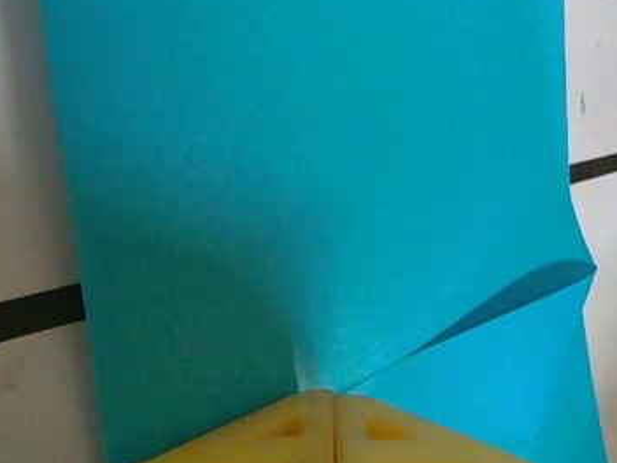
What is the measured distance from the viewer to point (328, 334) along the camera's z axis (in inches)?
3.76

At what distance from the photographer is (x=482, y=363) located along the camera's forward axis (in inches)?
4.73

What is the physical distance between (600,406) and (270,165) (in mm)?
108

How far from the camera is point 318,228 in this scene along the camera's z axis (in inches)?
3.61

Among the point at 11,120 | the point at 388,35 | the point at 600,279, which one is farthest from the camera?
the point at 600,279

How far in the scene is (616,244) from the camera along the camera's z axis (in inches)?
5.91

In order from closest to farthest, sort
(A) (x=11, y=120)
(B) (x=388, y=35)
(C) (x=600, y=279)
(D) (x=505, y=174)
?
(A) (x=11, y=120)
(B) (x=388, y=35)
(D) (x=505, y=174)
(C) (x=600, y=279)

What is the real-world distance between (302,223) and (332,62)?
21 mm

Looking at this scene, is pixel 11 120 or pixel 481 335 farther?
pixel 481 335

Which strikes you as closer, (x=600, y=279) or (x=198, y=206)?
(x=198, y=206)

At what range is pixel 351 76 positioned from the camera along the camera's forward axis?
92 millimetres

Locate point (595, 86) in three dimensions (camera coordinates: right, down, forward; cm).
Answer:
(5.7, -2.9, 13.6)

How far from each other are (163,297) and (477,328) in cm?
6.0

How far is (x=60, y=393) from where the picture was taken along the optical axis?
7.4 centimetres

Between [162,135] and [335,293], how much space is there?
34 mm

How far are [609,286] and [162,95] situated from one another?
0.114 metres

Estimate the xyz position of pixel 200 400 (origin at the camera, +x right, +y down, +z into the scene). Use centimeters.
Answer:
(-1.3, 2.0, 8.3)

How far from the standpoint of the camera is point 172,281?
79 mm

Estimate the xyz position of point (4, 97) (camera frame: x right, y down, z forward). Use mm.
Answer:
(-29, -13, 65)

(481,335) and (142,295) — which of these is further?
(481,335)

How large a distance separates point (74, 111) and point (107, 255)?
15 millimetres

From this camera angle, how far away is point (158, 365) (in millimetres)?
79

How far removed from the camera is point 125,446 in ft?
0.258
